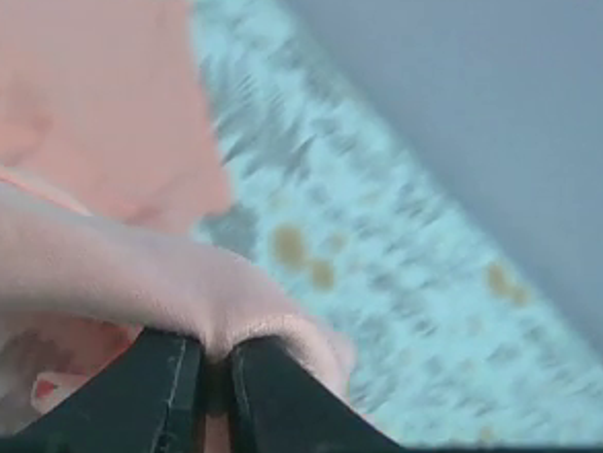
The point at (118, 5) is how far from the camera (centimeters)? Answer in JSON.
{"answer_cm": 59.7}

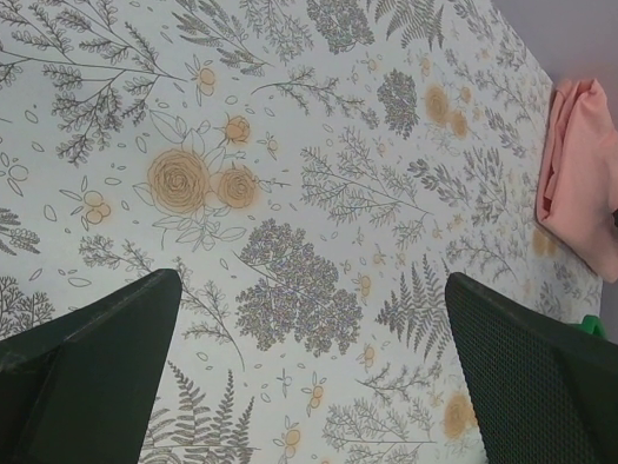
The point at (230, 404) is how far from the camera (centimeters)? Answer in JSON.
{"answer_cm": 30.2}

